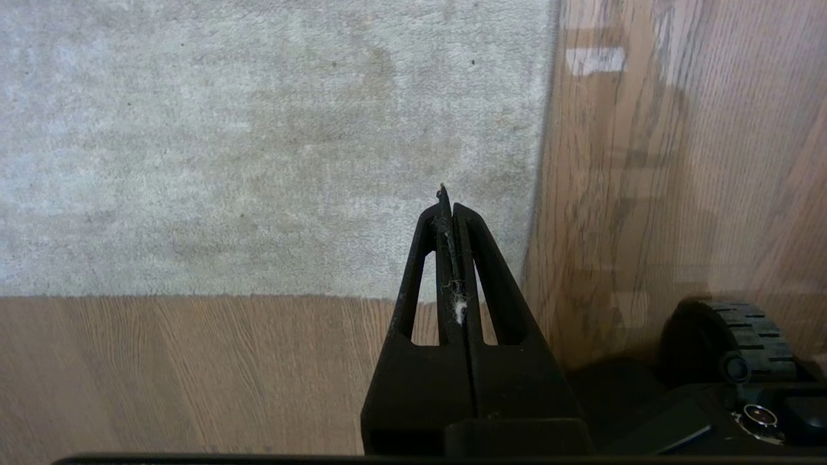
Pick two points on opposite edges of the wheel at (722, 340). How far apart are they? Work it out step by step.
Physical size: about 13.5 cm
Opposite edges: (660, 342), (784, 339)
Size in pixels = sqrt((784 - 660)^2 + (342 - 339)^2) = 124 px
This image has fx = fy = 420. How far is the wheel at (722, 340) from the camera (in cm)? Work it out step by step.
Depth = focal length * physical size / size in pixels = 420 * 13.5 / 124 = 45.7 cm
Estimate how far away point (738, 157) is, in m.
0.453
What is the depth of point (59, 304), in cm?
56.3
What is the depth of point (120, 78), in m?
0.433
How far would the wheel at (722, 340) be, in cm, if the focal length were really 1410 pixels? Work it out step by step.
Depth = focal length * physical size / size in pixels = 1410 * 13.5 / 124 = 153.5 cm
